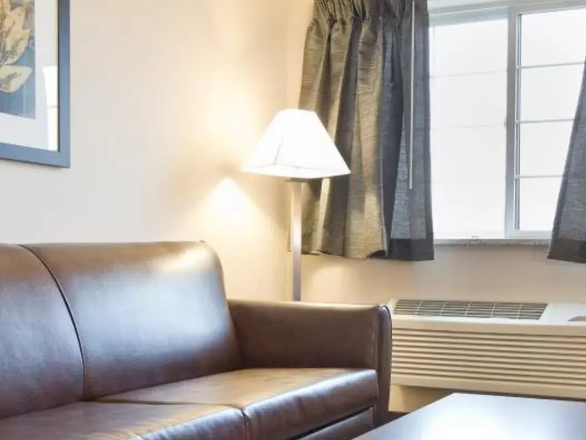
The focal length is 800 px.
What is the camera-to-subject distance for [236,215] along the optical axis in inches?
145

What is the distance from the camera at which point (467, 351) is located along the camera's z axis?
330cm

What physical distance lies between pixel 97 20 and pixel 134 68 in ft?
0.73

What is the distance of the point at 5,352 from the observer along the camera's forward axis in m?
2.10

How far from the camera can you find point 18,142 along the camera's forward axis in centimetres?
266

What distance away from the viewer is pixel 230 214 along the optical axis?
3.64 m

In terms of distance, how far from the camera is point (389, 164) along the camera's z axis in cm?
364

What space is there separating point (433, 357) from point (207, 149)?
51.2 inches

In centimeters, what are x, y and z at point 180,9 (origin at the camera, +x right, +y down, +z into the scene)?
(-42, -82, 336)

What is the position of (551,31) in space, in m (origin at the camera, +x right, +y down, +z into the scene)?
(1.16, -0.84, 3.50)

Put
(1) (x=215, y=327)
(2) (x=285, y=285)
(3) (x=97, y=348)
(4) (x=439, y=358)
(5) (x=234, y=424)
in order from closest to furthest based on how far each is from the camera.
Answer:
1. (5) (x=234, y=424)
2. (3) (x=97, y=348)
3. (1) (x=215, y=327)
4. (4) (x=439, y=358)
5. (2) (x=285, y=285)

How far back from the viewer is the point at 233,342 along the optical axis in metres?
2.87

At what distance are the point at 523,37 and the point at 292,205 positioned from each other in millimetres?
1287

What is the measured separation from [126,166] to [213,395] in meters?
1.18

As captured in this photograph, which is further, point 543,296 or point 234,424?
point 543,296

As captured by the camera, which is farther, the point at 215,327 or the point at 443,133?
the point at 443,133

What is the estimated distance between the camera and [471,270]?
3.56 meters

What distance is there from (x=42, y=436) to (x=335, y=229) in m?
2.18

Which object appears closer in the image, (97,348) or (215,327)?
(97,348)

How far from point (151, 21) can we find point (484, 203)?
160cm

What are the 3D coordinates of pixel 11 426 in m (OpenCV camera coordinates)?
(-0.60, 0.46, 1.84)

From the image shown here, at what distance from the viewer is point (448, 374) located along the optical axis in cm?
334

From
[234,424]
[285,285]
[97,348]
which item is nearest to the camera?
[234,424]
